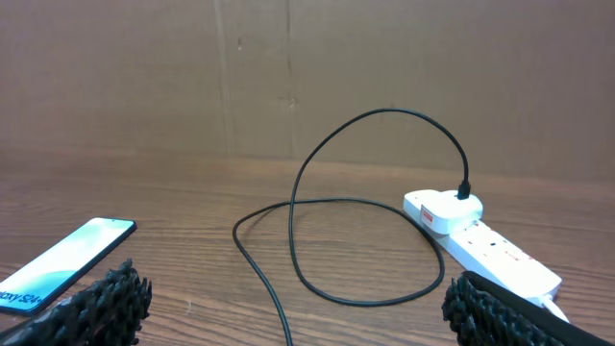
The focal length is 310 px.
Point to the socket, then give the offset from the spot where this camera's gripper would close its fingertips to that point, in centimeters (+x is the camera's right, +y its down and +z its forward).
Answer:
(490, 244), offset (21.4, 4.9, 26.2)

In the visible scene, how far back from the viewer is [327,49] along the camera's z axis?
1.838ft

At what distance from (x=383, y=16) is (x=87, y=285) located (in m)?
0.57

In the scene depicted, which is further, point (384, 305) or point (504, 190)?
point (504, 190)

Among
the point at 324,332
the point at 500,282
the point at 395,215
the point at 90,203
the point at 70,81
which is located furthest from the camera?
the point at 70,81

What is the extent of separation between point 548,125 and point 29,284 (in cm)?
77.4

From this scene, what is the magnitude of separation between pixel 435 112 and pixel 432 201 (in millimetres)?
230

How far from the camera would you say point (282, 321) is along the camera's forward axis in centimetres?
28.8

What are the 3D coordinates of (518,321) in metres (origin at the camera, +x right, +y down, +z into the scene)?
(0.048, 0.033, 0.069)

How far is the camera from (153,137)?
0.72 meters

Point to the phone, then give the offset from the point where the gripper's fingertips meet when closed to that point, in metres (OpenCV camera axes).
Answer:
(66, 259), offset (-0.290, 0.073, 0.281)

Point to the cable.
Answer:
(365,201)

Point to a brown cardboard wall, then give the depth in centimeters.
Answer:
(307, 78), 58.9 centimeters

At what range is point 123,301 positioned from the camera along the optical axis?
0.08m

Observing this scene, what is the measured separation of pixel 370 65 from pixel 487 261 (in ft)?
1.21

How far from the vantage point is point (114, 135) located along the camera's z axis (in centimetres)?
74.3

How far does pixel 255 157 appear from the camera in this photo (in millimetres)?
677

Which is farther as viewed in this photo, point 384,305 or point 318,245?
point 318,245

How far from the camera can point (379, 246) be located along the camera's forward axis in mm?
400

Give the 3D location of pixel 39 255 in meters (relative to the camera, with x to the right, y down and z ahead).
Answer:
(-0.340, 0.107, 0.396)

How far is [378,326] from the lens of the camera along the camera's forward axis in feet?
0.97
